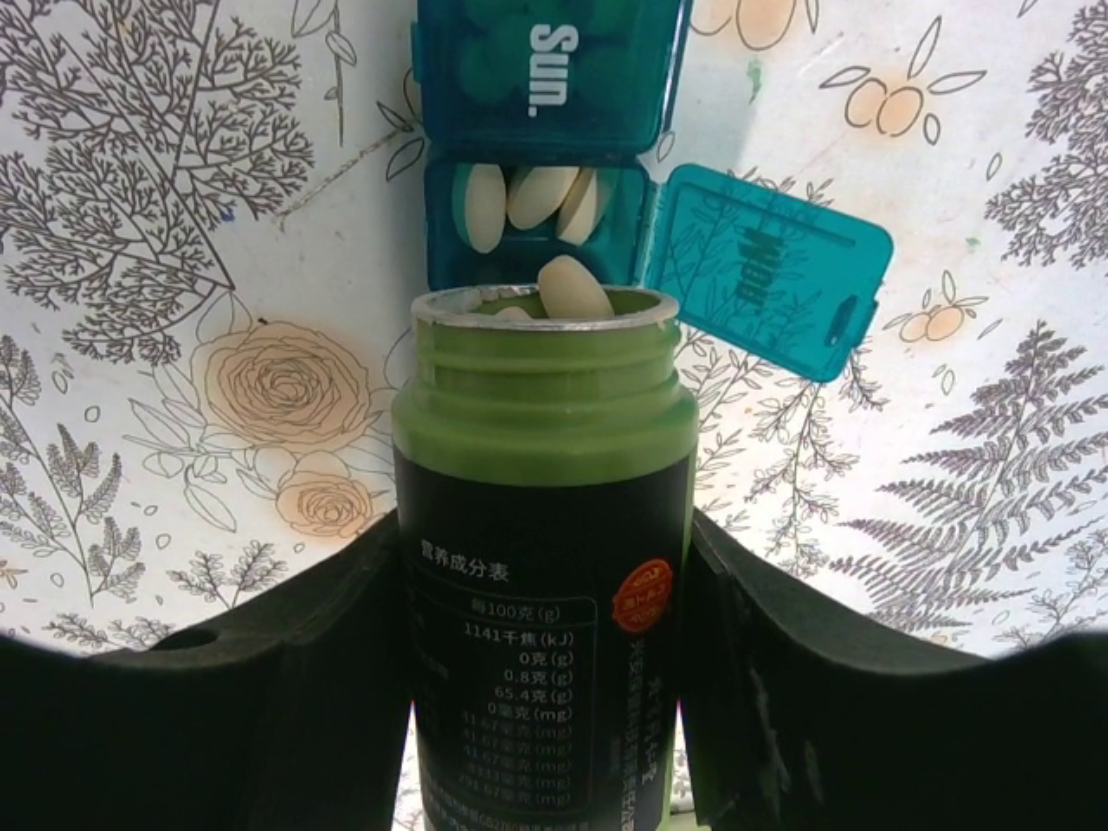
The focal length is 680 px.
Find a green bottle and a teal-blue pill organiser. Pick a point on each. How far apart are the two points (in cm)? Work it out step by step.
Green bottle: at (544, 433), depth ≈ 9.0 cm
Teal-blue pill organiser: at (774, 272), depth ≈ 11.1 cm
Difference in the image plane ≈ 4.5 cm
Depth difference = 11.1 − 9.0 = 2.1 cm
Straight-line distance = √(difference in the image plane² + depth difference²) = √(4.5² + 2.1²) = 5.0 cm
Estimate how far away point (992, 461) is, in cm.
21.1
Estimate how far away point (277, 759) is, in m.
0.066
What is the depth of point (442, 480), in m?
0.094
